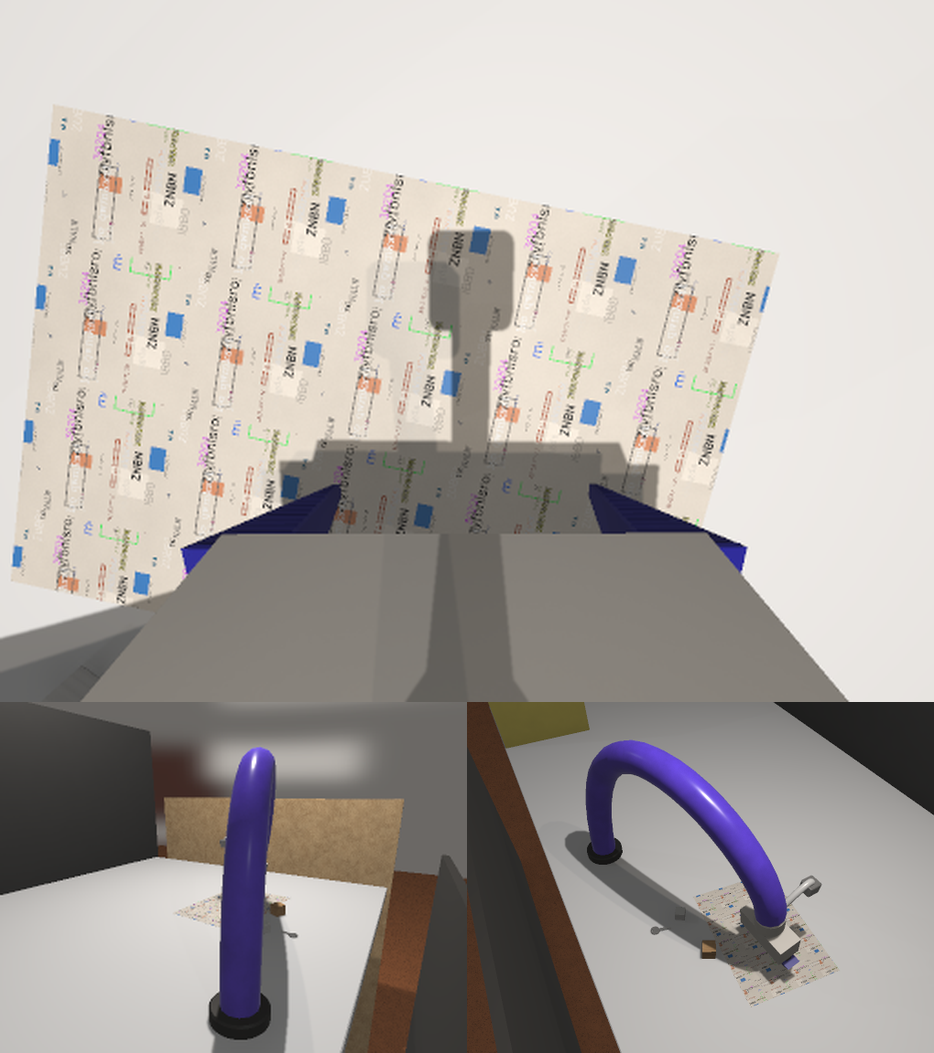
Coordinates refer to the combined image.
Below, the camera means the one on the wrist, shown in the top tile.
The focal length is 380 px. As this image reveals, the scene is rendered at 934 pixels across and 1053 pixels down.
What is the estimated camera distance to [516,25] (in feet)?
0.475

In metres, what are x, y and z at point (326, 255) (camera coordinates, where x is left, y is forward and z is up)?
(0.058, 0.155, 0.039)

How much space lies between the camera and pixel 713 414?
0.157m

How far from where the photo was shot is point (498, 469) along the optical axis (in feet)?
0.530

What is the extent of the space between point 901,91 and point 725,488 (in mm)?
166

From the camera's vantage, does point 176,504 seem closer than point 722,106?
No

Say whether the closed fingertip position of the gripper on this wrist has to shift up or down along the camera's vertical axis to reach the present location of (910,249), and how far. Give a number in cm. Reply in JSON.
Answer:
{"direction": "up", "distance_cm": 9.5}

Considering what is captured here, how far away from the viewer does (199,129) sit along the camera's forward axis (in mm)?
152

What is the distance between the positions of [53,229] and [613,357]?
23.8 cm

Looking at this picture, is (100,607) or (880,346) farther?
(100,607)

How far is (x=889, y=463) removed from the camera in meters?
0.157

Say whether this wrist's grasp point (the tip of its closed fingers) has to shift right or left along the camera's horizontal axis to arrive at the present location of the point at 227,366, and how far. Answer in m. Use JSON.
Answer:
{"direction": "left", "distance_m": 0.101}

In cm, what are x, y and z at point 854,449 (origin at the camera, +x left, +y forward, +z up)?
(-16.1, 15.7, -4.0)

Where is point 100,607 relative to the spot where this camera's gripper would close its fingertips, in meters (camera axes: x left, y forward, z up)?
(0.167, 0.022, -0.062)

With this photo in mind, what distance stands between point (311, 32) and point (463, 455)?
180 mm

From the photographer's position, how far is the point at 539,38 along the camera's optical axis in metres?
0.145

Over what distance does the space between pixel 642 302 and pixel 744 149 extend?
0.069 meters

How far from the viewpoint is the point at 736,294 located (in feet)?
0.498

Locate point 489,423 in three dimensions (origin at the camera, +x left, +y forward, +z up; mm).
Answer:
(-10, 160, -30)

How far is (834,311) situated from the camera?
0.151 metres

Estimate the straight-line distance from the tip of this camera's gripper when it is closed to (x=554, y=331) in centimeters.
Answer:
7.3

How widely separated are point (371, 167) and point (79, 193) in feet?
0.399

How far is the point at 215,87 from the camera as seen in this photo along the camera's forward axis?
15.0cm

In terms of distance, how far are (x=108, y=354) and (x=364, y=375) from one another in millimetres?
110
